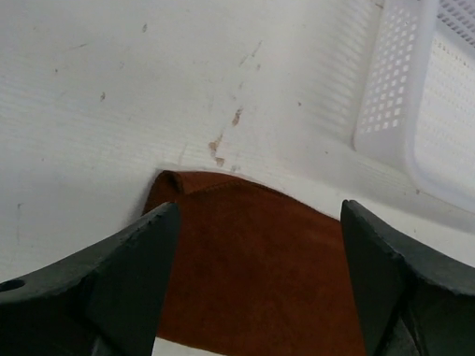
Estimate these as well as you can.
How far forward, along the gripper's axis, is the rust-brown towel located at (259, 292) from the tips of the jaws in mm? Format: JSON
Answer:
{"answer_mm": 36}
how much do we shift the wrist sideways to center the fingers on the rust-brown towel located at (259, 292)
Use mm. Format: JSON Use signs: + is right.
Answer:
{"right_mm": -10}
